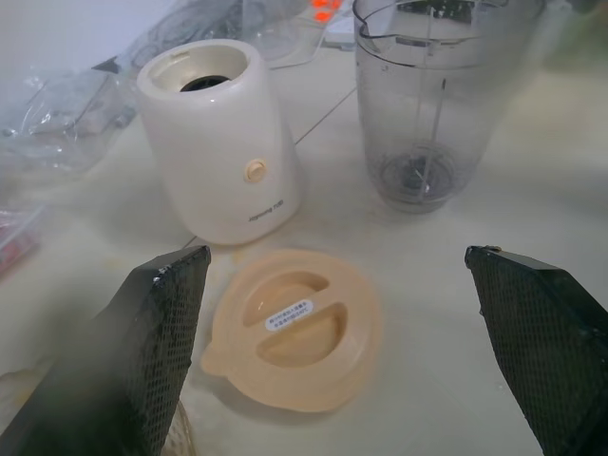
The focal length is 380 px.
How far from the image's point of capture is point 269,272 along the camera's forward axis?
0.301m

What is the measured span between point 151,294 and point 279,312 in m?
0.204

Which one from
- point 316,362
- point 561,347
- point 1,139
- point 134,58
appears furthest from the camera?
point 134,58

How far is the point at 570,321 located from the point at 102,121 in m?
0.556

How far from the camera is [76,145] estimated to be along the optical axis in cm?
46.4

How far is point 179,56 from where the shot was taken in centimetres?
31.0

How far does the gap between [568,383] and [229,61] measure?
0.325 m

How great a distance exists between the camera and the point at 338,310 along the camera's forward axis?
0.873 ft

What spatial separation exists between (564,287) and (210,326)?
255mm

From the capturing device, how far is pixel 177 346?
0.073 m

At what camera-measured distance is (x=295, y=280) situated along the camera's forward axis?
298 millimetres

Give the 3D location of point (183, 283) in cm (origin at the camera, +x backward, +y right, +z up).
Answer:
(-7.8, -2.5, -1.1)

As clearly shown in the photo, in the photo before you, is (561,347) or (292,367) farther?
(292,367)

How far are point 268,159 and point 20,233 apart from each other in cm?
26.4

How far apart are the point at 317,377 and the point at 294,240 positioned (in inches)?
5.70

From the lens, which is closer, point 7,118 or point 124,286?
point 124,286

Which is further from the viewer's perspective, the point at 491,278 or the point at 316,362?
the point at 316,362

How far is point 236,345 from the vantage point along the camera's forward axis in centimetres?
25.0

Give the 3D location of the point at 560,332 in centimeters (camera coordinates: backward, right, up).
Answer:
(-6.4, 4.4, -1.8)

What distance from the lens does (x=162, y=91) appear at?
275mm

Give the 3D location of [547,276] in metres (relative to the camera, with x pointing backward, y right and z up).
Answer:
(-0.071, 0.047, -0.009)

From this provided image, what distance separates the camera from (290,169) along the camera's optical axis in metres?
0.347

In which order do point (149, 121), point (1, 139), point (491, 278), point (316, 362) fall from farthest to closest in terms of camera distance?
point (1, 139) > point (149, 121) > point (316, 362) > point (491, 278)
